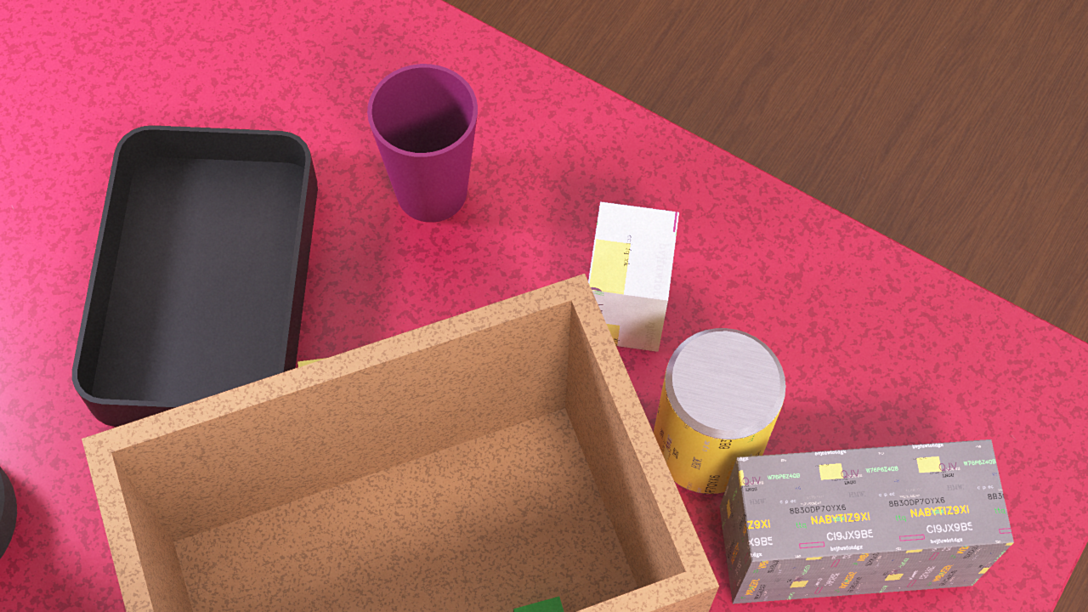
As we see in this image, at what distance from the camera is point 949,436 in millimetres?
1043

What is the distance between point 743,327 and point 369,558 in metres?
0.304

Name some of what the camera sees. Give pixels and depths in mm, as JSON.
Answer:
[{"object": "tray", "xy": [195, 269], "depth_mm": 1090}, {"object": "box", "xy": [633, 272], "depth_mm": 1002}]

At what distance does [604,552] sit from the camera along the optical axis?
100.2cm

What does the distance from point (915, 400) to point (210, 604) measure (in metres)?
0.490

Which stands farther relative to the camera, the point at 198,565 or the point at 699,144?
the point at 699,144

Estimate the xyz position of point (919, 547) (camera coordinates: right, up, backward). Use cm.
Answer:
(22.2, -14.3, -90.9)

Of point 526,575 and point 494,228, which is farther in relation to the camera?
point 494,228

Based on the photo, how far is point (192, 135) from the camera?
1100mm

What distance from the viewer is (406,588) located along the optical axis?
99.0 centimetres

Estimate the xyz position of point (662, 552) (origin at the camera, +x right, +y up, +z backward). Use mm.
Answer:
(67, -140, -872)

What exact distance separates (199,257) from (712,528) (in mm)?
407

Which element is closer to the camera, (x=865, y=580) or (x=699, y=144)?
(x=865, y=580)

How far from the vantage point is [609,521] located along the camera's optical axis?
1011mm

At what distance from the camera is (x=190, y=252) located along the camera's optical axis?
109.5 centimetres

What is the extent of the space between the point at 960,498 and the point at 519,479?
28.5 centimetres

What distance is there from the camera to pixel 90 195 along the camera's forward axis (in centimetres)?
111.8

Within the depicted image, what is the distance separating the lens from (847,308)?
1084 mm
